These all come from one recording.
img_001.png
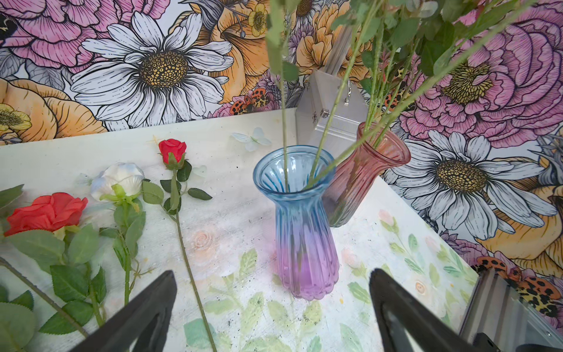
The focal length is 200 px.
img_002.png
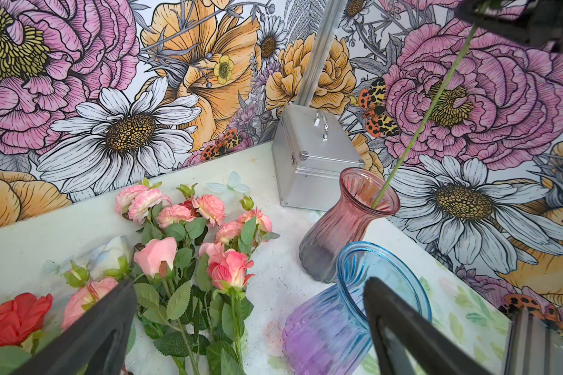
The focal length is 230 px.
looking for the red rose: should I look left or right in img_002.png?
Left.
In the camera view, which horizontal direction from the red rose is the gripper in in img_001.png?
Right.
